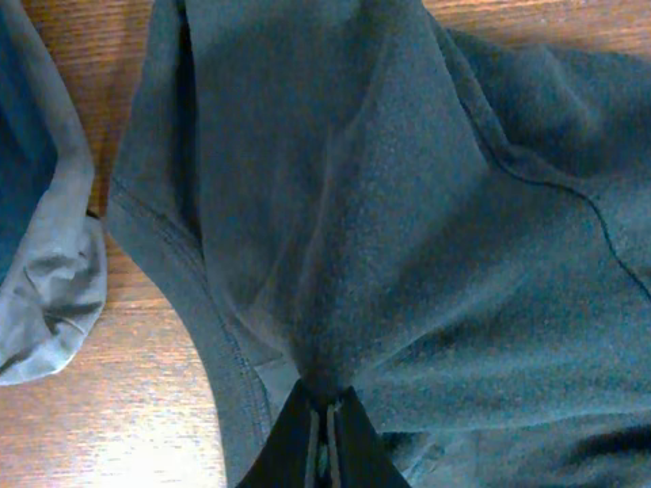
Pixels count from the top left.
Estimate the true distance between the spot at pixel (274, 91) and the spot at pixel (437, 204). I need it in m. Reply in plain English.
0.070 meters
Next, the distance between the spot at pixel (617, 316) and the spot at pixel (471, 286). I need it in m. Reply in plain English.
Around 0.064 meters, point to point.
quick q: the spot at pixel (437, 204) under 0.3 meters from the cam? Reply YES or NO.
YES
Say how much deeper the spot at pixel (471, 286) sits than the spot at pixel (315, 410). I need it in m. Reply in plain English.
The spot at pixel (471, 286) is 0.076 meters farther back.
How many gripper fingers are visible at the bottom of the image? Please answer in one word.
Two
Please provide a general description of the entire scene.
A dark blue-grey fabric item with visible seams and folds covers most of a brown wood-grain surface. Another piece of fabric, in blue and lighter grey, lies along the left edge, and a bright reflection appears on the wood at the lower left. Part of a black gripper is visible at the bottom of the view.
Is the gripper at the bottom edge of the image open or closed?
Closed, or nearly so.
